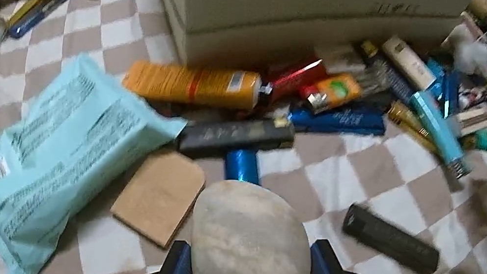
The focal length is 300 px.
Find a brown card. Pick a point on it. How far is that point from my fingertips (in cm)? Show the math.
Where the fingertips would meet: pixel (247, 249), depth ≈ 13.1 cm
Brown card: pixel (160, 198), depth ≈ 17.8 cm
Ahead = object depth - fingertip depth = 17.8 - 13.1 = 4.7 cm
Right of the fingertips ≈ -5.3 cm
Down from the fingertips ≈ -1.8 cm
Distance = √(ahead² + right² + down²) = √(4.7² + (-5.3)² + (-1.8)²) = 7.3 cm
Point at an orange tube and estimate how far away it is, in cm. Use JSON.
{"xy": [197, 82], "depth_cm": 19.8}
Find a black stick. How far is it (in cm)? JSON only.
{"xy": [391, 245], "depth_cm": 17.6}
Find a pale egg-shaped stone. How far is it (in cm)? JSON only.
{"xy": [251, 257], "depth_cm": 10.6}
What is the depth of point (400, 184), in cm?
20.5
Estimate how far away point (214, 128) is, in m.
0.201
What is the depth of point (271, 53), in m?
0.224
